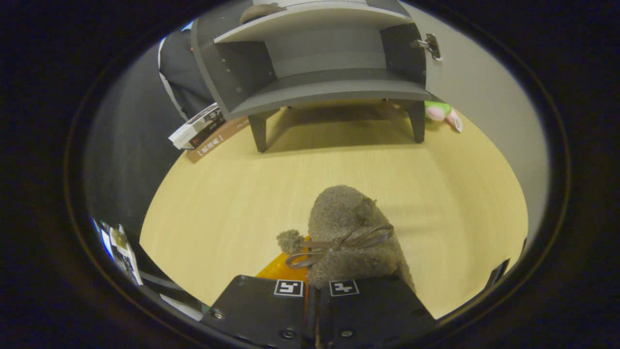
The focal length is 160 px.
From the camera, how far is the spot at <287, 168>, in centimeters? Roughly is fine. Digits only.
29

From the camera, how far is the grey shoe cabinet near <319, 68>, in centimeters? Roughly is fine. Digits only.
34

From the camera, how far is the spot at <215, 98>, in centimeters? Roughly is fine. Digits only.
19

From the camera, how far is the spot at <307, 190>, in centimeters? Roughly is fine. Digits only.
24

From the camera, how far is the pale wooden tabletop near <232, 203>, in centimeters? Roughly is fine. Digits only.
25

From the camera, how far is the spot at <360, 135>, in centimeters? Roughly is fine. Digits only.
32

